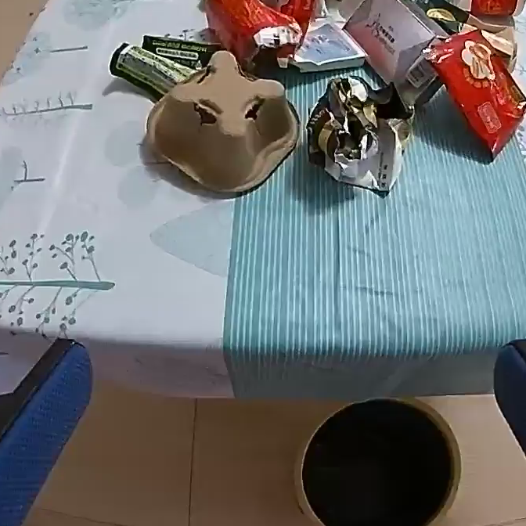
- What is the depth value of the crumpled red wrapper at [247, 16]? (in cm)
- Around 36.8 cm.
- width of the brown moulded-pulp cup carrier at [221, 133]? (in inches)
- Around 3.7 in.
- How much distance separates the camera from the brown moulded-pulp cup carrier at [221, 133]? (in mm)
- Around 305 mm.
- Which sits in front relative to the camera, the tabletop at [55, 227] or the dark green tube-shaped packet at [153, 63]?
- The tabletop.
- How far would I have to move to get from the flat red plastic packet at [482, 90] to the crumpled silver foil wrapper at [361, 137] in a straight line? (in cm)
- Around 11.7 cm.
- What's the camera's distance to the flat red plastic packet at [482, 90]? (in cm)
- Around 34.3 cm.
